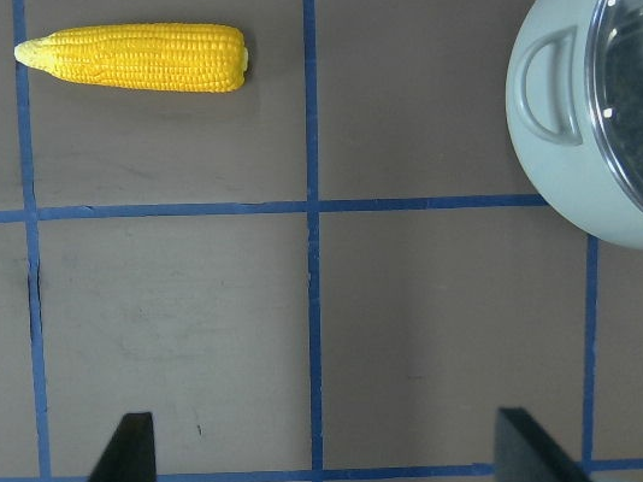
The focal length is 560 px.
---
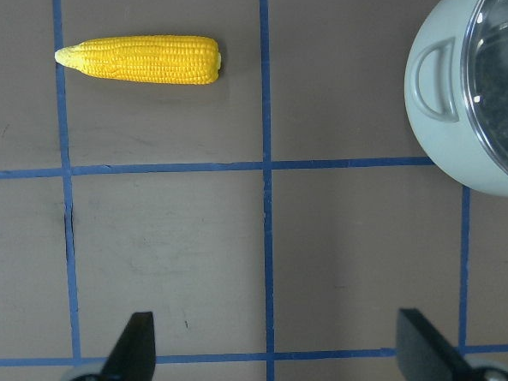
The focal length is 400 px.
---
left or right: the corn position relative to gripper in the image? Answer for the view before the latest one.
left
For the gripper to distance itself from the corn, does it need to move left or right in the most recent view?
right
